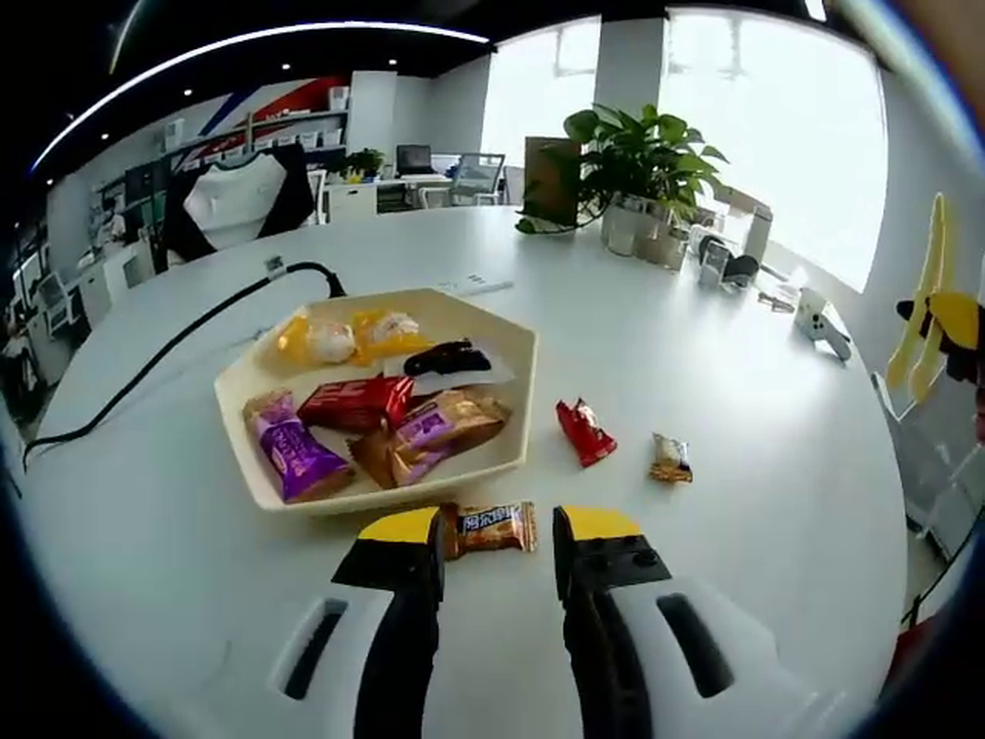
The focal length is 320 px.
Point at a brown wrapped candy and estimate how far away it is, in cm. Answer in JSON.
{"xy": [493, 528], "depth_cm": 13.0}
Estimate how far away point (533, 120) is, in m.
2.622
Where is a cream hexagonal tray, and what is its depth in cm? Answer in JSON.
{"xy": [514, 342], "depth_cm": 22.7}
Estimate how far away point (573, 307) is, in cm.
35.4
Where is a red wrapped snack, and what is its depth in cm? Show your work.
Pixel: (585, 431)
Endpoints: (573, 405), (601, 459)
Apparent span = √((601 − 573)² + (459 − 405)²) = 61 px
Actual span ≈ 3.6 cm
Distance from the camera = focal length × actual span ÷ apparent span = 320 × 3.6 ÷ 61 = 18.9 cm
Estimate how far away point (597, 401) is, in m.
0.224
